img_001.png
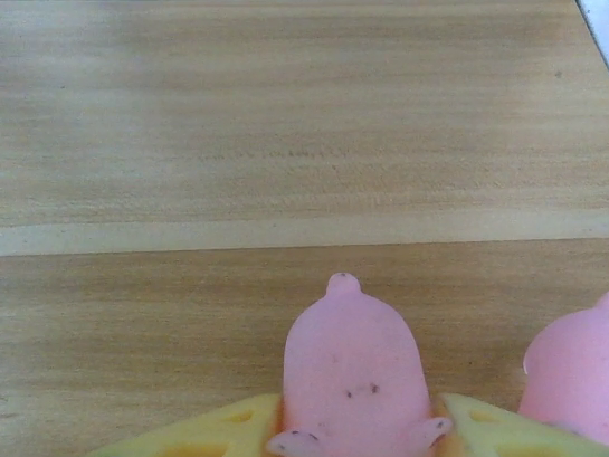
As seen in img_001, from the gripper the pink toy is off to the right.
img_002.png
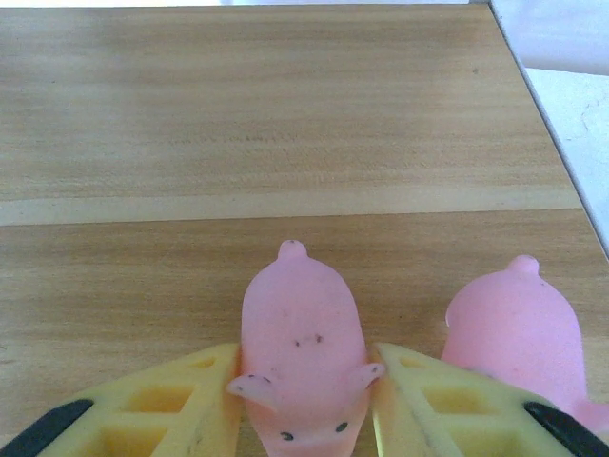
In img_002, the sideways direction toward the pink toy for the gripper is right.
